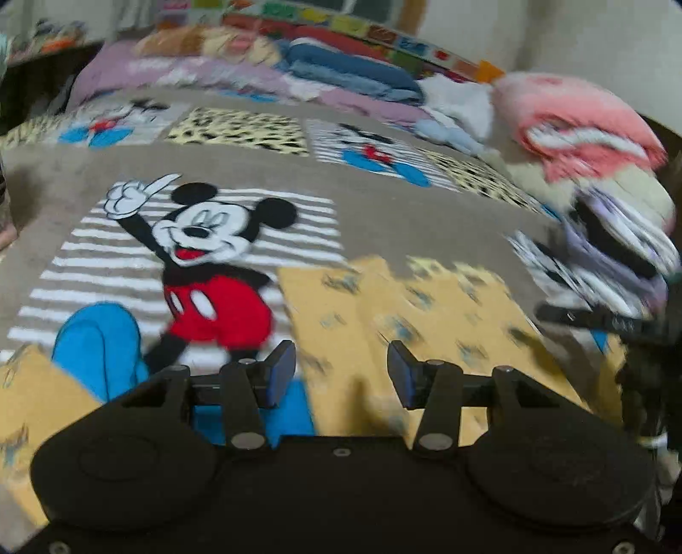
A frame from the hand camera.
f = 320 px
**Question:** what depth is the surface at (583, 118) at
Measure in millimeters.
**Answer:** 649 millimeters

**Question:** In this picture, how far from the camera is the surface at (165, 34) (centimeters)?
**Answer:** 80.6 centimeters

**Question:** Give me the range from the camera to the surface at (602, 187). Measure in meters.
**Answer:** 0.661 meters

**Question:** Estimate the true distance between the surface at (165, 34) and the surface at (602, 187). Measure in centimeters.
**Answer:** 158.9 centimeters

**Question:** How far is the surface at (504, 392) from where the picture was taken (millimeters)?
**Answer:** 75 millimeters

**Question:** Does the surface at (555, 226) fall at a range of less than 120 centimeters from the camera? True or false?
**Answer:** True

